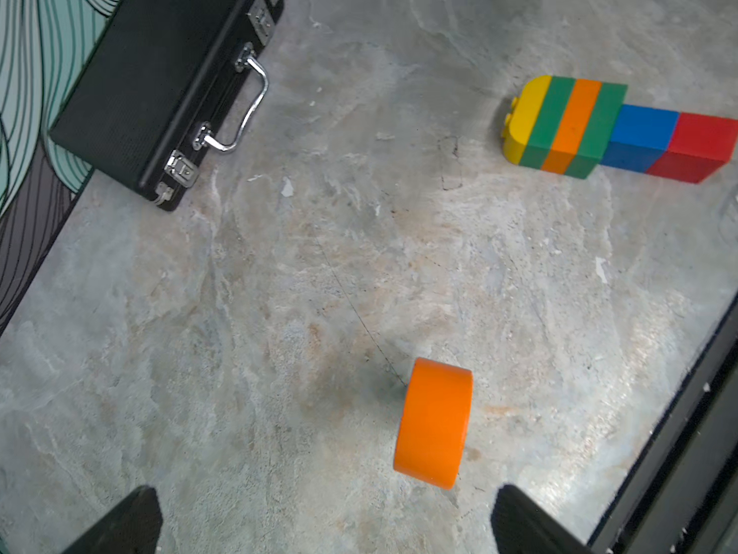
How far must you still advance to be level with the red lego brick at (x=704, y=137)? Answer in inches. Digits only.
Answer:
8.6
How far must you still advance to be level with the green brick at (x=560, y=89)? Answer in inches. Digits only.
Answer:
11.0
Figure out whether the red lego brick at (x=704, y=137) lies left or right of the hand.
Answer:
right
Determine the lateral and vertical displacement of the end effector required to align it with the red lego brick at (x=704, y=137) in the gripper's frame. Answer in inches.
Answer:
11.3 right / 3.1 up
